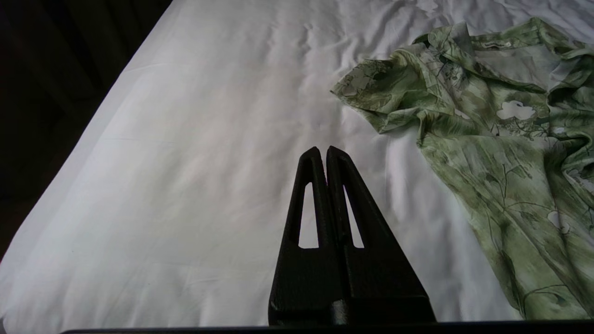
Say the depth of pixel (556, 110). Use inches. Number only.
17.1
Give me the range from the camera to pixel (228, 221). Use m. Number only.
0.338
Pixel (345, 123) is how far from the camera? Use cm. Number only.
43.3
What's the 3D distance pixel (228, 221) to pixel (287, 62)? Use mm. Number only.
301
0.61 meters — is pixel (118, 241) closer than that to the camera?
Yes.
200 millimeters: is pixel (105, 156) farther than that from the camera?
Yes.
